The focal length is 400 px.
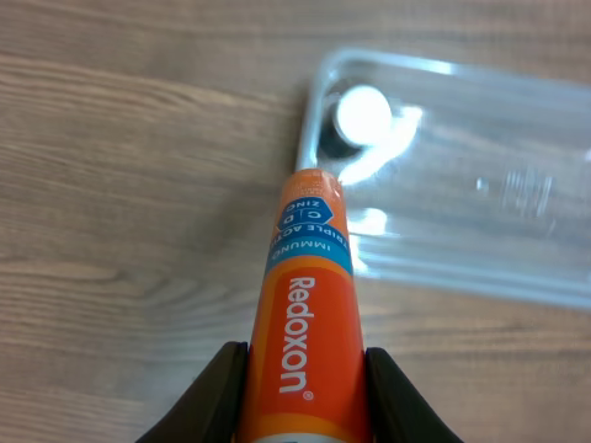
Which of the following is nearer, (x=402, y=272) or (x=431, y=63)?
(x=431, y=63)

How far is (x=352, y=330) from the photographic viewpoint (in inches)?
3.51

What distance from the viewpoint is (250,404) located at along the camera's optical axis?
0.074 meters

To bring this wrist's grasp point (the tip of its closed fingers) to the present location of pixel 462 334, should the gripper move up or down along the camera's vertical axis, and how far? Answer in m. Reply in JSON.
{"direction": "down", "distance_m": 0.069}

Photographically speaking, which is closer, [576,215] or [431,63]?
[431,63]

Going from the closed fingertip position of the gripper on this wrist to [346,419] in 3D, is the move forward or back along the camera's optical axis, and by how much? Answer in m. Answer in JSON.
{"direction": "back", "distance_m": 0.026}

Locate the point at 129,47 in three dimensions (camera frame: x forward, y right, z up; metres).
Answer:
(0.317, -0.131, 0.138)

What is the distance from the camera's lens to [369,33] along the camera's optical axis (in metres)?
0.319

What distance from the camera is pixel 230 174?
0.334 m

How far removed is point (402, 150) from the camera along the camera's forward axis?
334mm

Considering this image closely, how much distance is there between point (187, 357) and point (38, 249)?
0.514ft

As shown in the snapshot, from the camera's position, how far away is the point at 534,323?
36.1cm

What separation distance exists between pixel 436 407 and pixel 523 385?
86 millimetres

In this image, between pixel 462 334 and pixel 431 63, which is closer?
pixel 431 63

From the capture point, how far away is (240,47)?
0.318 meters

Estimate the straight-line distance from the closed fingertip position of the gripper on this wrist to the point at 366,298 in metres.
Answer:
0.268

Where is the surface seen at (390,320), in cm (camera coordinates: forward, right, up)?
(35.7, 8.6, -8.9)

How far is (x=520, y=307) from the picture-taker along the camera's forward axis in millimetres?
358

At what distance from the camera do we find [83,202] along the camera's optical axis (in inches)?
13.17

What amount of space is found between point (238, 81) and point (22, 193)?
0.201 meters

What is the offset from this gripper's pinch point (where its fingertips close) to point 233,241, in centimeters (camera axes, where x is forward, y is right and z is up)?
(24.8, -5.4, 1.7)

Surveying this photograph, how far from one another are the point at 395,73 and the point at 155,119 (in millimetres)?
199

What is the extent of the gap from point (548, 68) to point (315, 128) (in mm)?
201

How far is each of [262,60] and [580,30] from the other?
0.862 ft

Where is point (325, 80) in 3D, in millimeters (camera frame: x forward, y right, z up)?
(324, 25, 114)
